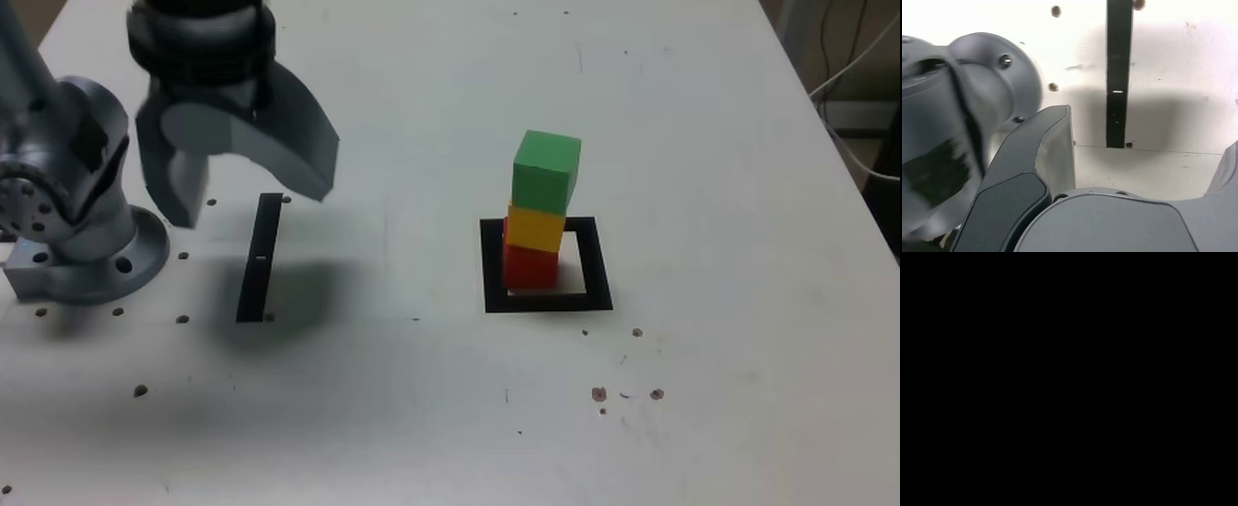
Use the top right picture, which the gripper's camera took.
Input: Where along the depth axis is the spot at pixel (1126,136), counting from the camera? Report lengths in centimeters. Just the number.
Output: 22.0
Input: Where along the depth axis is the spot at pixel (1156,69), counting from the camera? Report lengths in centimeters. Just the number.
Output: 17.6
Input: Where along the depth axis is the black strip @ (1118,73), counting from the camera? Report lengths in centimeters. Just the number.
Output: 18.4
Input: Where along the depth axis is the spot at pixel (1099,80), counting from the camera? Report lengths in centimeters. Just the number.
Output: 19.1
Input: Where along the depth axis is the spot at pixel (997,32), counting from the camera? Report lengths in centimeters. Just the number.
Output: 18.4
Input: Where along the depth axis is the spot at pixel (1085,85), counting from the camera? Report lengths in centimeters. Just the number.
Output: 19.6
